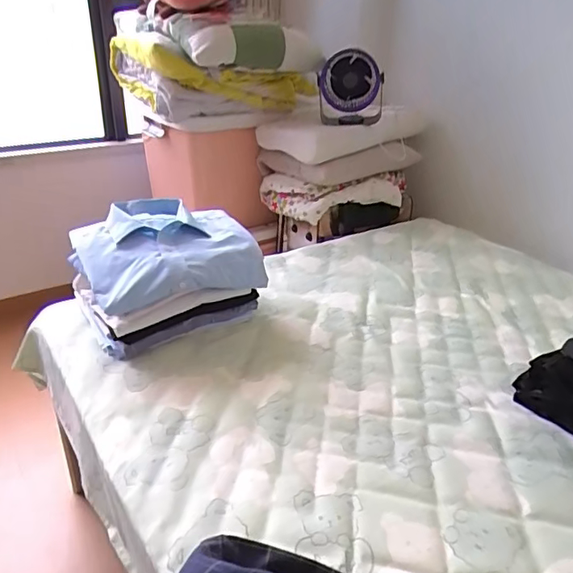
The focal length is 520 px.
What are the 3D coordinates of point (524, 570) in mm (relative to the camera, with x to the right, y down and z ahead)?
(273, 326, 597)

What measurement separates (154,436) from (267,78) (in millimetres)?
1212

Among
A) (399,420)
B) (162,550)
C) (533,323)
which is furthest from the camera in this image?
(533,323)

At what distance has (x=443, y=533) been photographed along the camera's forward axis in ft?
2.07

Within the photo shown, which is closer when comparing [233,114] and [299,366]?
[299,366]

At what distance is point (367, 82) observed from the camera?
5.229ft

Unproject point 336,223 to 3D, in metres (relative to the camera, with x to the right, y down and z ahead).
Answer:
(0.155, -0.193, 1.598)

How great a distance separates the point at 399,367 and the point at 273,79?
1100 millimetres

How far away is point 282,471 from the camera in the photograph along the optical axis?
0.70 meters

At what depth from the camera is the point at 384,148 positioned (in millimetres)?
1632

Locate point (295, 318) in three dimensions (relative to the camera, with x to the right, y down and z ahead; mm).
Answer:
(20, 67, 1091)

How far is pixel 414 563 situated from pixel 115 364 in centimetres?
56.5

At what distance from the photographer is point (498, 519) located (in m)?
0.66

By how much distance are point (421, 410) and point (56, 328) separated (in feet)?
2.27

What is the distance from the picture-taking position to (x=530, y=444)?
77.6cm

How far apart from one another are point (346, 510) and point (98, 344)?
53.2cm

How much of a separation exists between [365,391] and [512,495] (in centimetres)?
27.2

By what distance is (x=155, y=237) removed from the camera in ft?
3.15

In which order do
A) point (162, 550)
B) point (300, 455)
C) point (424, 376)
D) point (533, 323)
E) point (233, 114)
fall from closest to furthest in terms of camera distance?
point (162, 550), point (300, 455), point (424, 376), point (533, 323), point (233, 114)

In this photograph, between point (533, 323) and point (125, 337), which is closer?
point (125, 337)

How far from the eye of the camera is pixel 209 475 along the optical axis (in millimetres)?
694

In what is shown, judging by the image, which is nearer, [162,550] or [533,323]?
[162,550]

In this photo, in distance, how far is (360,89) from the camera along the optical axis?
158.9cm
